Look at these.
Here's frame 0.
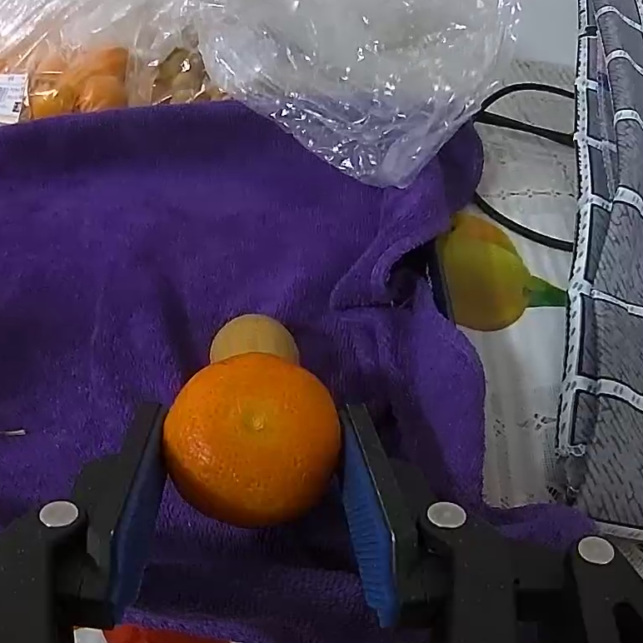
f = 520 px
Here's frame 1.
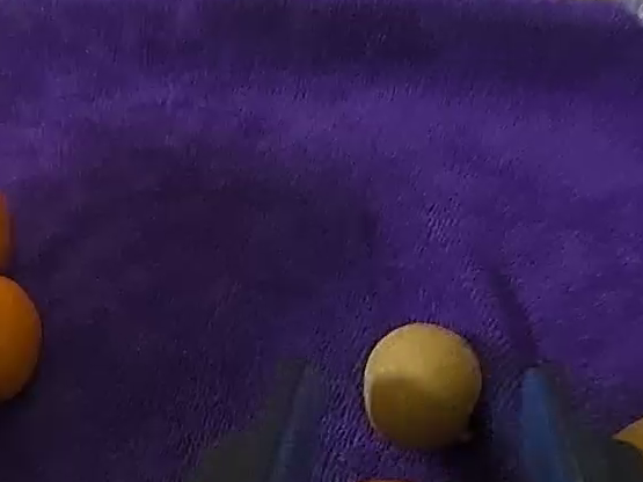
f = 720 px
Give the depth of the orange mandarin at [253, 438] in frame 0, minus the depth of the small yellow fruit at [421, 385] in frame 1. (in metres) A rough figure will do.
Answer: -0.03
